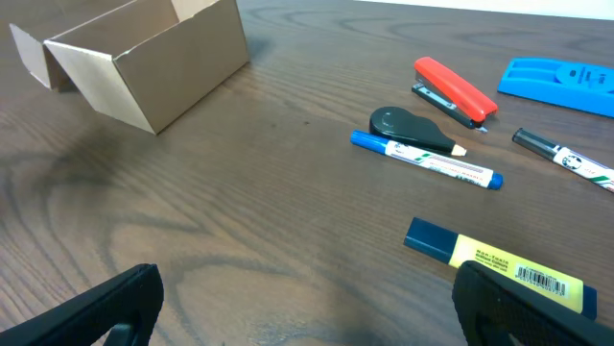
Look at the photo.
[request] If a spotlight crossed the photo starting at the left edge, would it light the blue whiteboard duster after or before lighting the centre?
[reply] After
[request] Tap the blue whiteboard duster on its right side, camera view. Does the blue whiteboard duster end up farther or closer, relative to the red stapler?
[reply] Closer
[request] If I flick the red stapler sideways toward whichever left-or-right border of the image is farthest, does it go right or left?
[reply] Left
